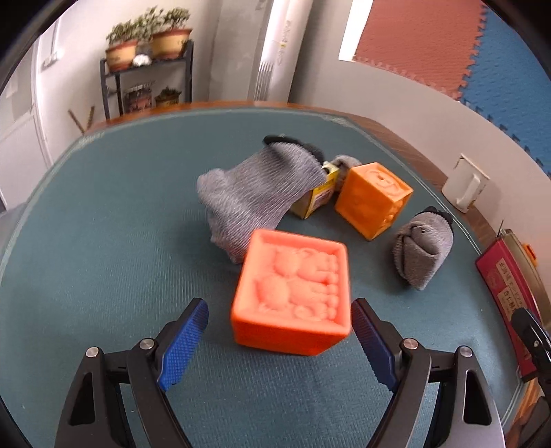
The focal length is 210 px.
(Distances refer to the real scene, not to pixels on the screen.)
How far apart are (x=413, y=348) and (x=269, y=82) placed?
1293mm

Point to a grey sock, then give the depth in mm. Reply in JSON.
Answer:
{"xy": [248, 200], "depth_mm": 128}

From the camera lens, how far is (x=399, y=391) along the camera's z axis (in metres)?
0.047

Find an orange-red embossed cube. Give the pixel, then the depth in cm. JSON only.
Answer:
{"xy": [293, 296], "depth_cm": 9.3}

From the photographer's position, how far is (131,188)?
0.198 meters

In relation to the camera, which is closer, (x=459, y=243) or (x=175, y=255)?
(x=175, y=255)

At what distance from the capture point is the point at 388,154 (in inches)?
15.42

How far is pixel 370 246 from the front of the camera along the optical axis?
193 mm

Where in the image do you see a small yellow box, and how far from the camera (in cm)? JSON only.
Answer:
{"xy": [317, 198], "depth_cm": 19.0}

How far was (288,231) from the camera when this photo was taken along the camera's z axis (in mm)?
187

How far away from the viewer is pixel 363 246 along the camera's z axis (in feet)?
0.629

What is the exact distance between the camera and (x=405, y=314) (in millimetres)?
148

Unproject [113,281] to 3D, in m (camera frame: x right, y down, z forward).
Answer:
(-0.129, 0.031, 0.127)

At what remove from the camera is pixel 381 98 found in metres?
0.599

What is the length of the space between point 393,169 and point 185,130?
390mm

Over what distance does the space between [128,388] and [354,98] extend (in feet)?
3.502

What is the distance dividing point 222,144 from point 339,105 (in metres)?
0.846

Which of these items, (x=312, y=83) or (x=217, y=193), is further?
(x=312, y=83)

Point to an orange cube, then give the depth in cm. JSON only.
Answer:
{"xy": [374, 200], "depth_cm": 17.3}

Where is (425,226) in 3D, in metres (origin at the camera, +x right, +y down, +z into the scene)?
(0.123, -0.014, 0.147)

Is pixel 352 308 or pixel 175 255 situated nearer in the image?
pixel 352 308
